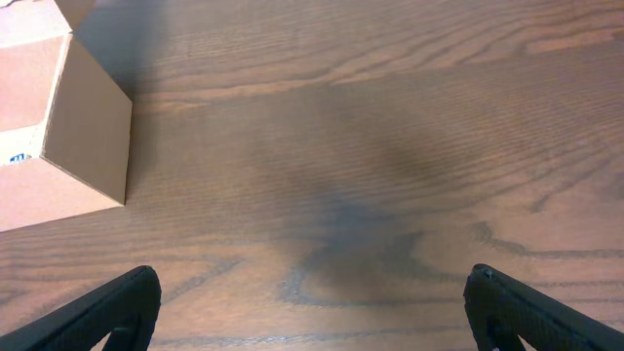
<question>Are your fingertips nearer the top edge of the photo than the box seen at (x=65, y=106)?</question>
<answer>No.</answer>
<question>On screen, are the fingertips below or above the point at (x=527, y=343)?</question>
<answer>The fingertips appear above the point at (x=527, y=343) in the image.</answer>
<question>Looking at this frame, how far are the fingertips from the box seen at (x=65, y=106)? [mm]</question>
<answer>Distance is 270 mm.</answer>
